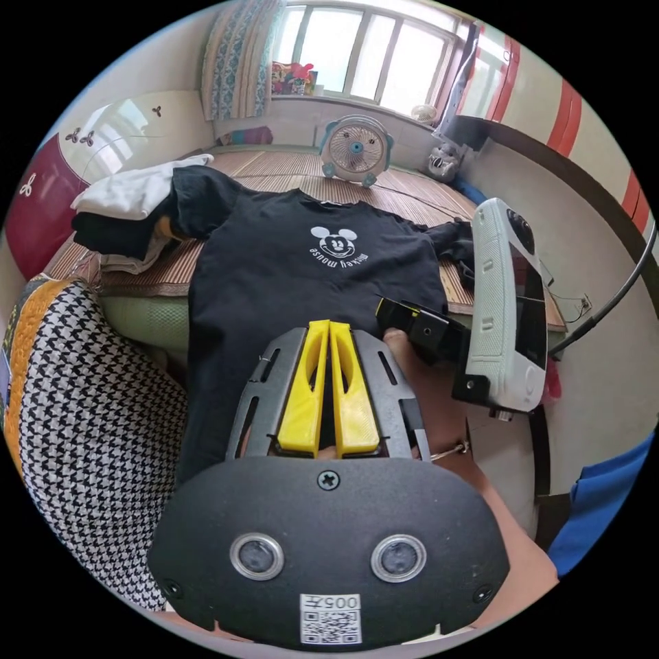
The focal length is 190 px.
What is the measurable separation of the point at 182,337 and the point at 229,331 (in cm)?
19.0

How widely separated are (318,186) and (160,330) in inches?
31.63

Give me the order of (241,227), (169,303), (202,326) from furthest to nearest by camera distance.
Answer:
1. (241,227)
2. (169,303)
3. (202,326)

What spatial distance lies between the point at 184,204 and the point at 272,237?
0.809 ft

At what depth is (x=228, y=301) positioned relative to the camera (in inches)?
13.12

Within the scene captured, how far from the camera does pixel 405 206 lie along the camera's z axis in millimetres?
740

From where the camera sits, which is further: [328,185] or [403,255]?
[328,185]

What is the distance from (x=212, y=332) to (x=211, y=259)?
20.8cm

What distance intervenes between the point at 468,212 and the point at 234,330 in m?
1.572

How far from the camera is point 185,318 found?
356 mm

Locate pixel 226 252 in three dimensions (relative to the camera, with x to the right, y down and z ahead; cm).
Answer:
(-25.1, -19.0, 40.0)

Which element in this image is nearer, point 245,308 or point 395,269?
point 245,308

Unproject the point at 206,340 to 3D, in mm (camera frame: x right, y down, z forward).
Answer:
(-211, 13, 287)

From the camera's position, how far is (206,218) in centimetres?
40.8

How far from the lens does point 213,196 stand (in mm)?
392

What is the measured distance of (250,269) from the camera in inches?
15.46

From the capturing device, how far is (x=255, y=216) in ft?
1.598

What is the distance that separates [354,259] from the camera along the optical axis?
18.48 inches

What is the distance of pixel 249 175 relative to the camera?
0.730m

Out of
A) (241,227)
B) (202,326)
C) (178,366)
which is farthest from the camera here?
(178,366)

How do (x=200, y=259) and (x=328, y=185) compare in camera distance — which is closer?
(x=200, y=259)

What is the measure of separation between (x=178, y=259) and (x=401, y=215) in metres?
0.792

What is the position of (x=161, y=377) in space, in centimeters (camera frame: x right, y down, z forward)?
(-58.6, 15.3, 49.9)
